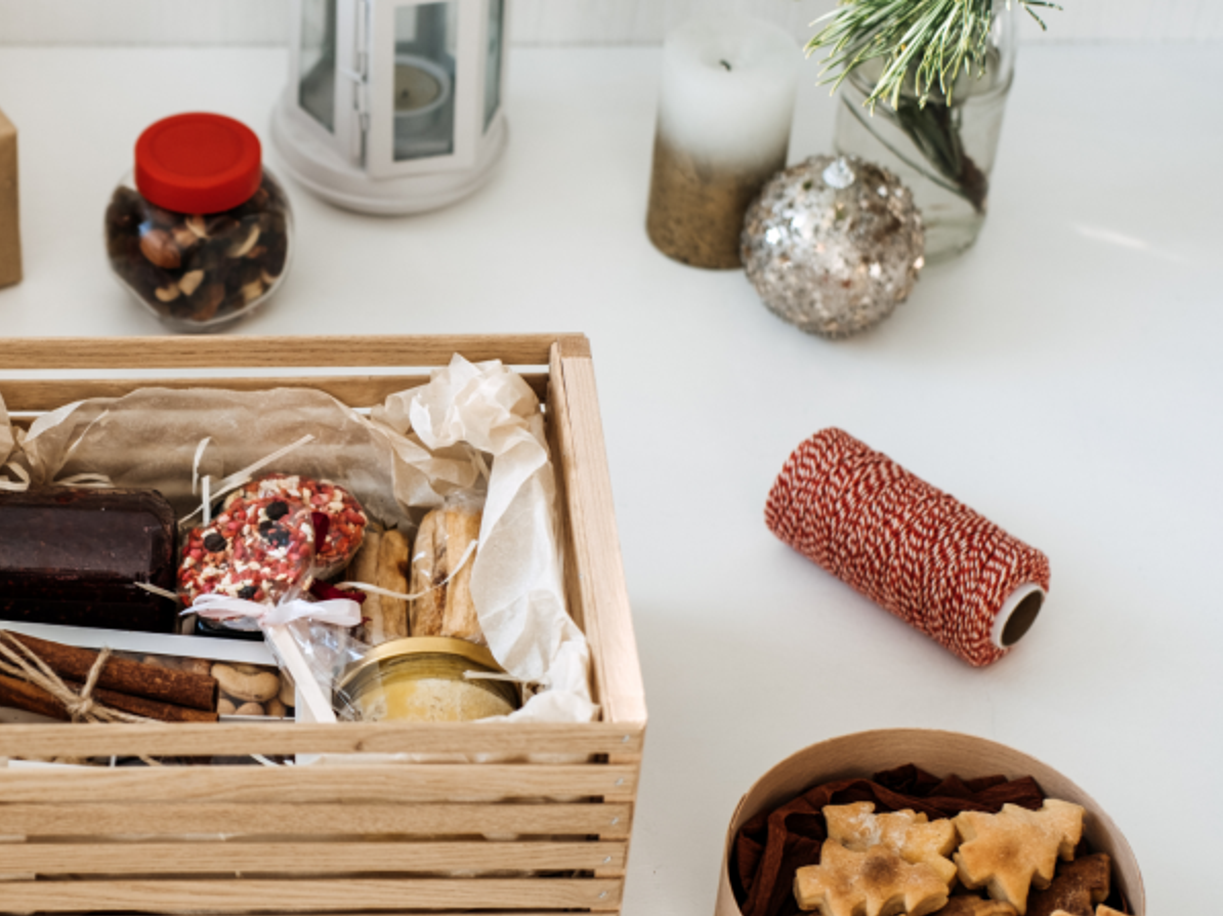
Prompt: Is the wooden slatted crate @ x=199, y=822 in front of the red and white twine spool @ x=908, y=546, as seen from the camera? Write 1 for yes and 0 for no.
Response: 1

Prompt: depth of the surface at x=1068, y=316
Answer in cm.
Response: 127 centimetres

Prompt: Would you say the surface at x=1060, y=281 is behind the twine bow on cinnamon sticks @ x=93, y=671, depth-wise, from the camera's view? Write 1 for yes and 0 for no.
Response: 1

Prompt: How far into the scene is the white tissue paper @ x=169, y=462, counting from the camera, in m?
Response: 1.08 metres

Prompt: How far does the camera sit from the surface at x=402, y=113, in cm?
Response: 130 centimetres

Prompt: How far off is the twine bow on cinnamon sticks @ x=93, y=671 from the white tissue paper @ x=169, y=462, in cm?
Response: 11 centimetres

